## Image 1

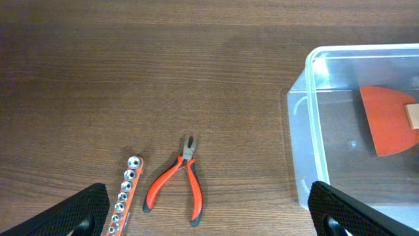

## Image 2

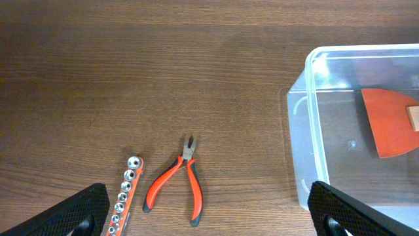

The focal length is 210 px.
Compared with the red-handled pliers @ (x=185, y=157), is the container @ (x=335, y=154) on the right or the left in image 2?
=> right
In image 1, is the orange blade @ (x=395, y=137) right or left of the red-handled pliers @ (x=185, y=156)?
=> right
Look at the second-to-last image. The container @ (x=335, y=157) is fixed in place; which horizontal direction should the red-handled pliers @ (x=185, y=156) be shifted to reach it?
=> right
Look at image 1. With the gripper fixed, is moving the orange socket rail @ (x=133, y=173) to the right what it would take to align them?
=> yes
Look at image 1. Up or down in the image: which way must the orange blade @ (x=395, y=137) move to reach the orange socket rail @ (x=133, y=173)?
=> down
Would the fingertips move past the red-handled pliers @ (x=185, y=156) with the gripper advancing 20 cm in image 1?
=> yes
